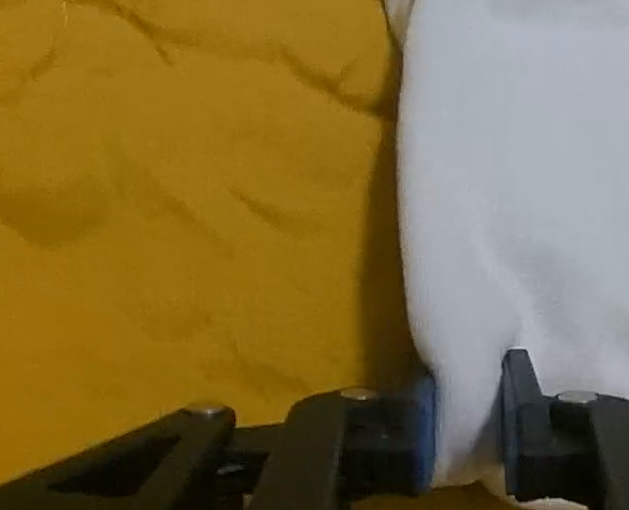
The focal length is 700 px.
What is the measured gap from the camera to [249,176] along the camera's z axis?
7.02 inches

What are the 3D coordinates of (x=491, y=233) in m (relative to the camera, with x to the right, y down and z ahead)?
(0.040, -0.005, 0.156)

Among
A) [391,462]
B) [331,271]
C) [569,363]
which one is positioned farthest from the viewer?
[331,271]

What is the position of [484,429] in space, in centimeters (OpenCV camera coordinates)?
(3.1, 3.4, 12.9)

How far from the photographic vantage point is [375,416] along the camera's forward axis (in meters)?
0.105

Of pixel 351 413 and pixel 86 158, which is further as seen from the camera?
pixel 86 158

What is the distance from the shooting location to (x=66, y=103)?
171 millimetres

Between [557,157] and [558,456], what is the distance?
107 millimetres

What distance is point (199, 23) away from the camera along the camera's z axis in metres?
0.201

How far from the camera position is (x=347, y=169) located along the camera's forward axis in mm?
190

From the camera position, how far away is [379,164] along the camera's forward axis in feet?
0.642

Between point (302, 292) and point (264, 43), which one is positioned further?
point (264, 43)

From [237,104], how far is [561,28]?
11.3cm

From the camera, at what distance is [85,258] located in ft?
0.499

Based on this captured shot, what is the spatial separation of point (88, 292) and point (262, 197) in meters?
0.051

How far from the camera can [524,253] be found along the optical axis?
0.156 metres

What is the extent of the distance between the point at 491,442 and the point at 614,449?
0.159ft

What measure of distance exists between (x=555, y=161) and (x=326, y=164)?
0.201 feet

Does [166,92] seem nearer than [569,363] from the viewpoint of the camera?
No

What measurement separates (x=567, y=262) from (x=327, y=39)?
105 mm

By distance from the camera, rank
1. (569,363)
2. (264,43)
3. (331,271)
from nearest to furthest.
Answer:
(569,363) → (331,271) → (264,43)

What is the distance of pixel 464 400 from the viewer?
12.9 centimetres

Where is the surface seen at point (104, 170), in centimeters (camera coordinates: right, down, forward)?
(-5.1, -1.9, 16.5)
